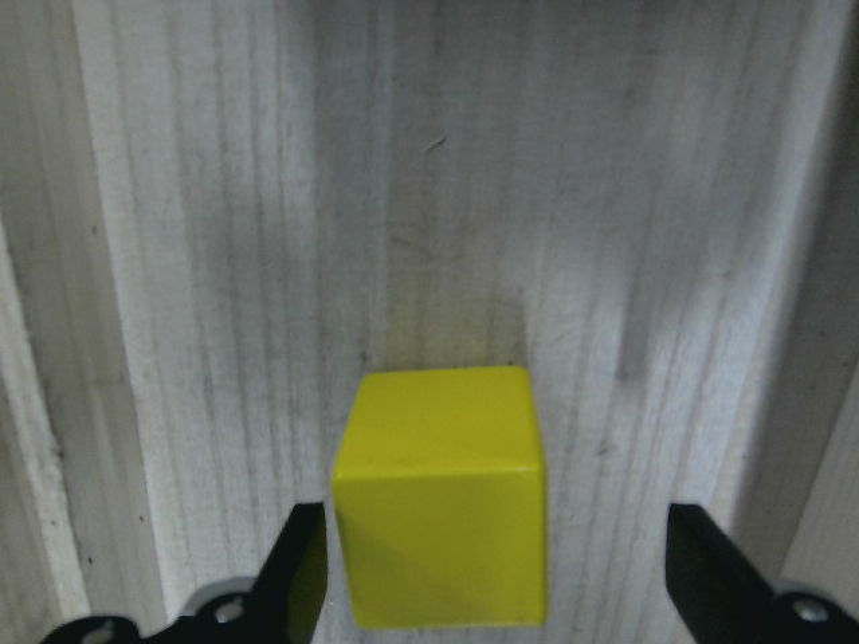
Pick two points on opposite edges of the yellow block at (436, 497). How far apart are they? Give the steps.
Physical span ~ 4.5 cm
Endpoints: (335, 500), (545, 495)
Apparent span = sqrt((545 - 335)**2 + (500 - 495)**2) = 210 px
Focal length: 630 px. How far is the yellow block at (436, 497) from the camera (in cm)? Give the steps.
Depth = focal length * physical span / apparent span = 630 * 4.5 / 210 = 13.5 cm
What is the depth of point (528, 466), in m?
0.132
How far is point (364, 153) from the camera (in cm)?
16.6
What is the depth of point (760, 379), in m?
0.189
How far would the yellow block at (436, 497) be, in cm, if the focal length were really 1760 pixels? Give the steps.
Depth = focal length * physical span / apparent span = 1760 * 4.5 / 210 = 37.7 cm
